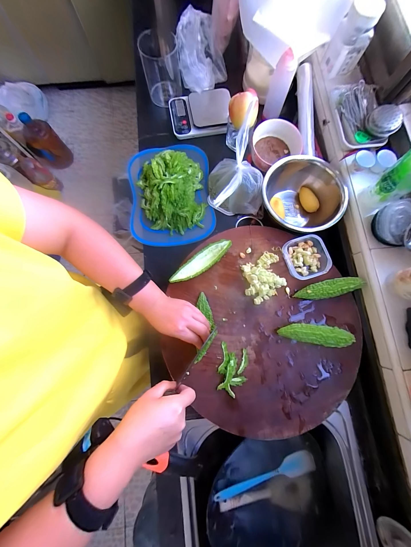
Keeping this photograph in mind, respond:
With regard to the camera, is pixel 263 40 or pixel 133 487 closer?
pixel 263 40

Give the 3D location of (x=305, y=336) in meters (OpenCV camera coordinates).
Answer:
(0.201, 0.126, 0.404)

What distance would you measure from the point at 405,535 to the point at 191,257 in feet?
2.218

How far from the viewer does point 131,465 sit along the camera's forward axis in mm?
248

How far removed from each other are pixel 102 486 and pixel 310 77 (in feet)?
3.066

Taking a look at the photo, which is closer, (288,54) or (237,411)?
(237,411)

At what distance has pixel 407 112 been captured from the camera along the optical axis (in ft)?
1.485

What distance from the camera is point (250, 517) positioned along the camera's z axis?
502 mm

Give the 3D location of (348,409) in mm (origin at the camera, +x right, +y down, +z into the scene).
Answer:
(320, 306, 450)

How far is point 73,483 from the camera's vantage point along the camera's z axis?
232mm

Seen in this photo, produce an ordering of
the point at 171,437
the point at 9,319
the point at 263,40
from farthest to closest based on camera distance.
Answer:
1. the point at 263,40
2. the point at 171,437
3. the point at 9,319

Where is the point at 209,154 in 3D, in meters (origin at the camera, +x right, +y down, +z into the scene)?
(0.014, -0.385, 0.651)

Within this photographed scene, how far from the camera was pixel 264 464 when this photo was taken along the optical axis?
1.740 ft

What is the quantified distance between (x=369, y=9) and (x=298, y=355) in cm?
82.0

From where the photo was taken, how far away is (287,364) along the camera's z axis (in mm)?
424

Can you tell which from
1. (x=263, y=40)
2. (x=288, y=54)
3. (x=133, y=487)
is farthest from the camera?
(x=133, y=487)

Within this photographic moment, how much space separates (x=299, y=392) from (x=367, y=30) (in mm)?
801

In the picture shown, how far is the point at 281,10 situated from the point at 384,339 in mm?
772

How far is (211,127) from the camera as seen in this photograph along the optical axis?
585mm

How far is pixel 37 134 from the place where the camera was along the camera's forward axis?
1443mm

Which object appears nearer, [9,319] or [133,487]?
[9,319]

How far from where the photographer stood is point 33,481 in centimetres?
19.9

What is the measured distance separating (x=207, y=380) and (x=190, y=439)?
0.499 ft
